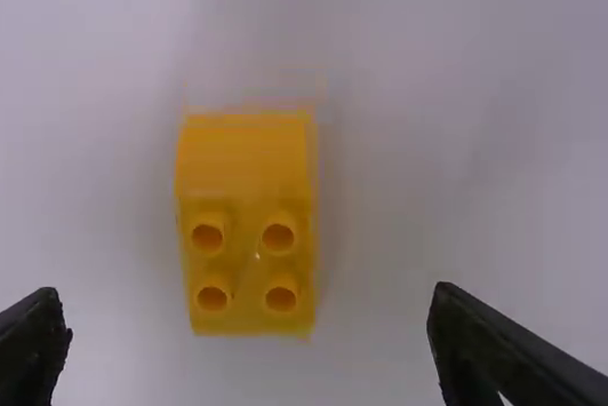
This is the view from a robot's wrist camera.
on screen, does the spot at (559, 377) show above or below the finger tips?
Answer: below
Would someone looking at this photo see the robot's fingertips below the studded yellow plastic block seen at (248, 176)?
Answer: yep
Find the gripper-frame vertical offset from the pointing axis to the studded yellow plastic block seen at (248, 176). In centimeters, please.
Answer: up by 2.4
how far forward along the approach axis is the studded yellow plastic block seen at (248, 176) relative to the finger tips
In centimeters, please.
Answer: 1.5
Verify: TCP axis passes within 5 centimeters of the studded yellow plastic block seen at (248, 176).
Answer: yep
